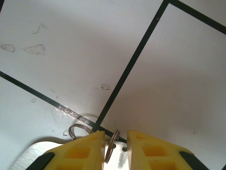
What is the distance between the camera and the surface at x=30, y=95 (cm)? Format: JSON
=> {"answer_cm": 10.6}
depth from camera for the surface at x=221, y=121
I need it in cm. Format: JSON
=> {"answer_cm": 9.8}
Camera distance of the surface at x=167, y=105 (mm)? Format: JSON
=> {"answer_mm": 99}
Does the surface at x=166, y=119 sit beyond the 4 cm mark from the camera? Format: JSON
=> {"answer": true}
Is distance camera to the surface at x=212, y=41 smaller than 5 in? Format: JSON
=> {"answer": true}
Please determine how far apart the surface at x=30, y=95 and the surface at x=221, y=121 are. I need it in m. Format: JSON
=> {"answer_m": 0.142}
